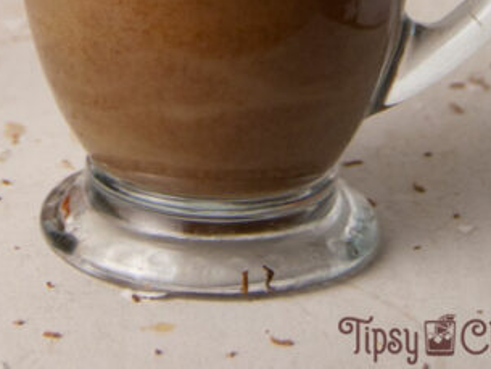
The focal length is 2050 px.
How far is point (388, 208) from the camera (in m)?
0.50
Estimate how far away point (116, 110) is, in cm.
45.7
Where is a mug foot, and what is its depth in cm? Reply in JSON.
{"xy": [208, 237], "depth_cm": 46.4}
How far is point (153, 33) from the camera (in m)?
0.44
